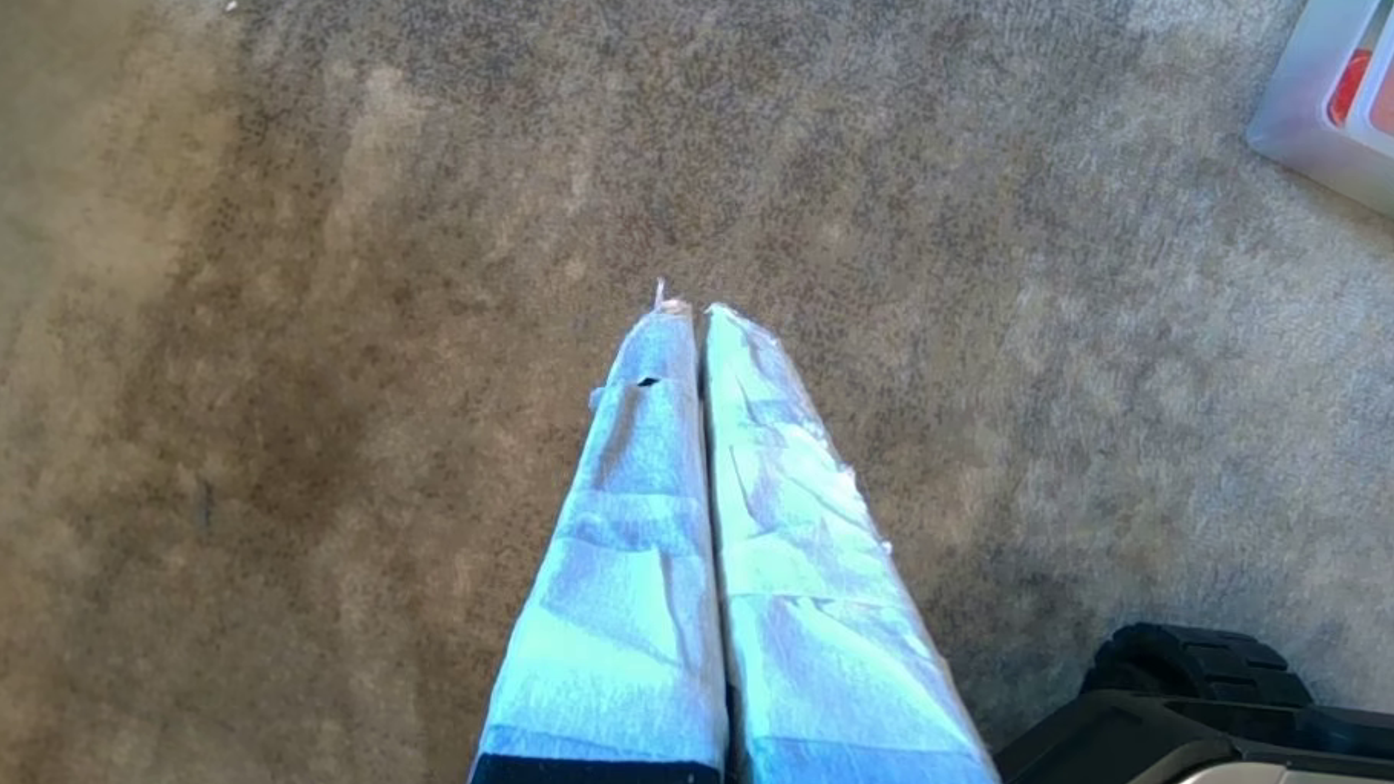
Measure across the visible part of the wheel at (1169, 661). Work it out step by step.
True size ≈ 10.4 cm
Opposite edges: (1095, 656), (1290, 671)
Size in pixels = √((1290 - 1095)² + (671 - 656)²) = 196 px
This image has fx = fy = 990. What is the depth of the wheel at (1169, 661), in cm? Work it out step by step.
Distance from the camera = focal length · true size / size in pixels = 990 · 10.4 / 196 = 52.5 cm
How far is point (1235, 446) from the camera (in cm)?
58.5
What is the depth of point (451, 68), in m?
0.568
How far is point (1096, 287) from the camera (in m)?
0.579
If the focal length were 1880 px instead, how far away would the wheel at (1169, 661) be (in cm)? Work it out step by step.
Distance from the camera = focal length · true size / size in pixels = 1880 · 10.4 / 196 = 99.8 cm
